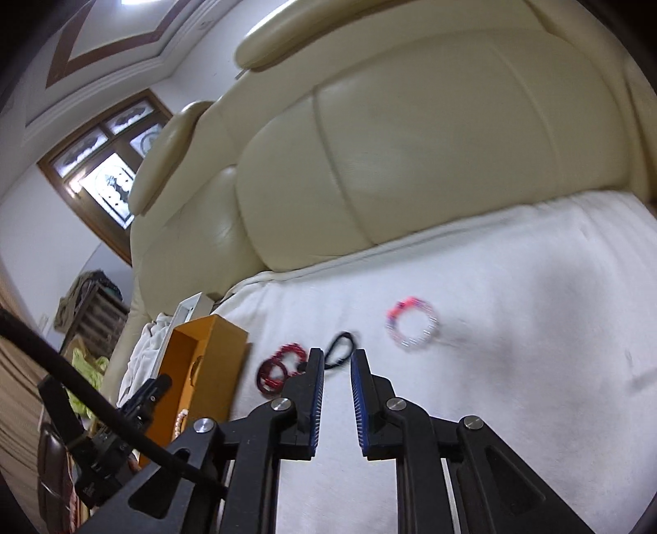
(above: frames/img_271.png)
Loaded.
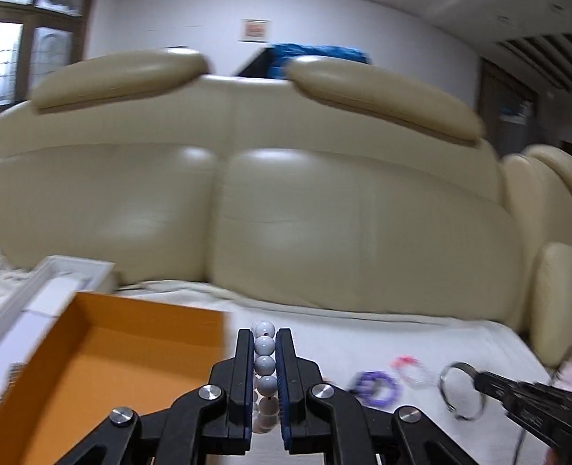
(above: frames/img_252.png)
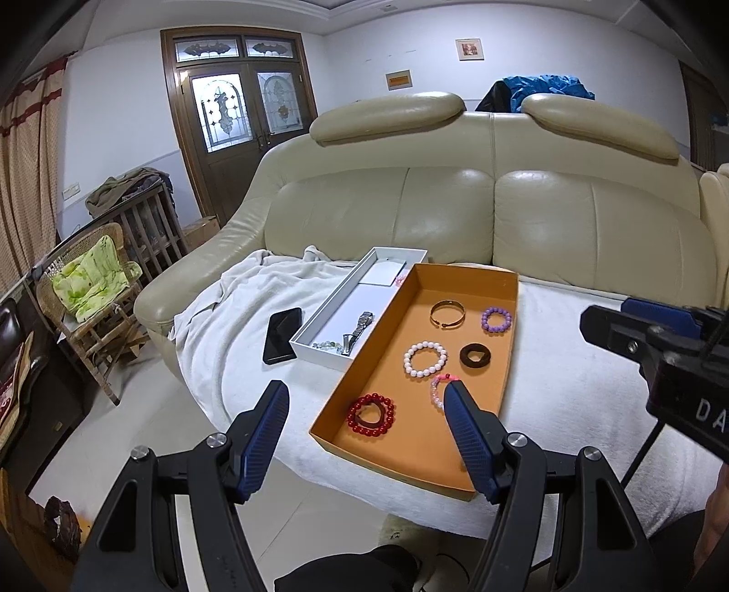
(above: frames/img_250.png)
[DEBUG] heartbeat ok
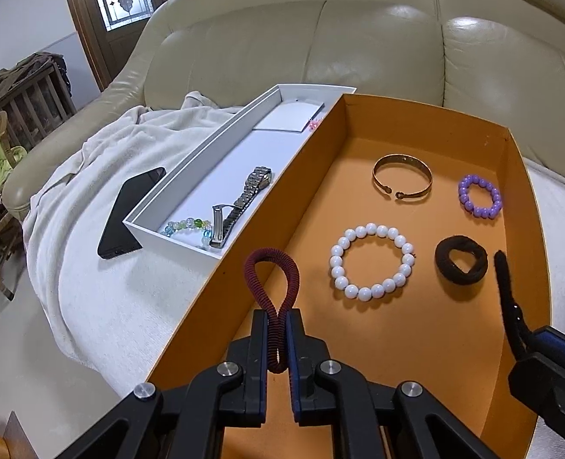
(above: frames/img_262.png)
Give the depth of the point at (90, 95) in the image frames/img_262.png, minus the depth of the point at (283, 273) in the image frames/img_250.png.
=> 1100 mm
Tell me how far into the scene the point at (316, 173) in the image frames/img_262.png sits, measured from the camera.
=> 245 mm
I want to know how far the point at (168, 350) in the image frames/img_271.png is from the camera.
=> 408 mm
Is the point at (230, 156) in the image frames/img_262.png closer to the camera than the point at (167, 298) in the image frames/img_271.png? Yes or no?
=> yes
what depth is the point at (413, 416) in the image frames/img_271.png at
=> 71 mm
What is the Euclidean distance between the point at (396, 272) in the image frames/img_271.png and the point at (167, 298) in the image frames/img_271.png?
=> 700 mm
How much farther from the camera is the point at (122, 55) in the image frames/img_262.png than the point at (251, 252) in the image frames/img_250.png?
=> 1074 mm
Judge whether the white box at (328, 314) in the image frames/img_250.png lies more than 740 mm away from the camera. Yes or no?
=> no
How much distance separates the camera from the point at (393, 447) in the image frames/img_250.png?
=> 319 mm
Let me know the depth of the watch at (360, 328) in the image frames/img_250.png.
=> 488 mm
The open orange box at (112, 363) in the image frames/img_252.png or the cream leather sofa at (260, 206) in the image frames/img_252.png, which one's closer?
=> the open orange box
